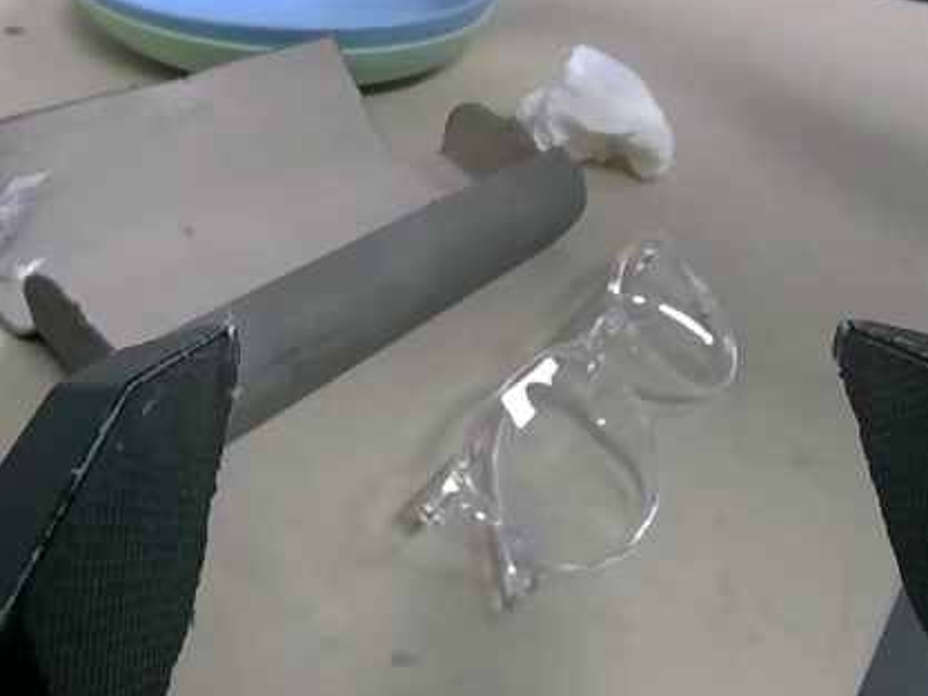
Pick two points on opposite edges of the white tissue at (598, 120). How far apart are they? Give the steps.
True size ≈ 4.5 cm
Edges: (561, 84), (657, 177)
Size in the image = sqrt((657 - 561)^2 + (177 - 84)^2) = 134 px
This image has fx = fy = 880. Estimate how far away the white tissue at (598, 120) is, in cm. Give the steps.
Distance = focal length * true size / size in the image = 880 * 4.5 / 134 = 29.6 cm
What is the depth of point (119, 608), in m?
0.068
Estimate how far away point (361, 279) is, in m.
0.188
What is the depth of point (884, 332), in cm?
9.5
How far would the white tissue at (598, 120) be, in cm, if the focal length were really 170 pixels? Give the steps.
Distance = focal length * true size / size in the image = 170 * 4.5 / 134 = 5.7 cm
